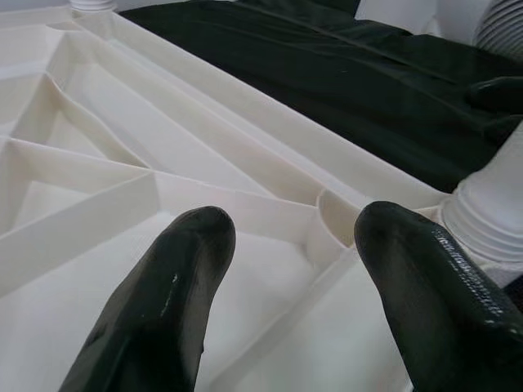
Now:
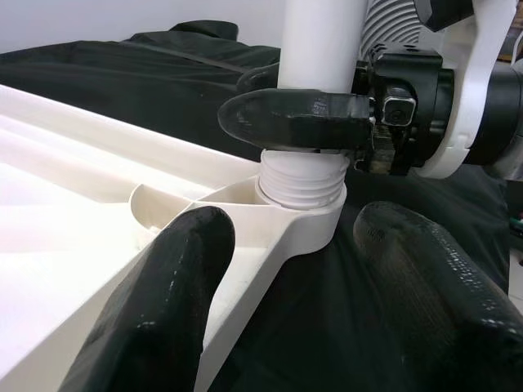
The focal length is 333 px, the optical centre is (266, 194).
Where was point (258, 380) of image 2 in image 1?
hidden
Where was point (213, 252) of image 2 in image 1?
on the gripper
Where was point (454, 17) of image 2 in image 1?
out of view
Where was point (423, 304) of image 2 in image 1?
on the gripper
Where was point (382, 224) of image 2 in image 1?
on the gripper
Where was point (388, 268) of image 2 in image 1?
on the gripper
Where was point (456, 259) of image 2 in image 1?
on the gripper
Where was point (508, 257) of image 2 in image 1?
out of view
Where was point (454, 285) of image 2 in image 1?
on the gripper
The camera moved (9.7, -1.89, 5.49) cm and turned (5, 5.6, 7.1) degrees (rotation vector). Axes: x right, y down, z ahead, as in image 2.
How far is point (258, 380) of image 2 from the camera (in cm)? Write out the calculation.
In image 1: hidden, so can't triangulate
Estimated depth ≈ 13.3 cm
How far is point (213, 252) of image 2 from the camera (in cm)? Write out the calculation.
In image 1: it moves with the camera, so can't triangulate
Estimated depth ≈ 8.2 cm
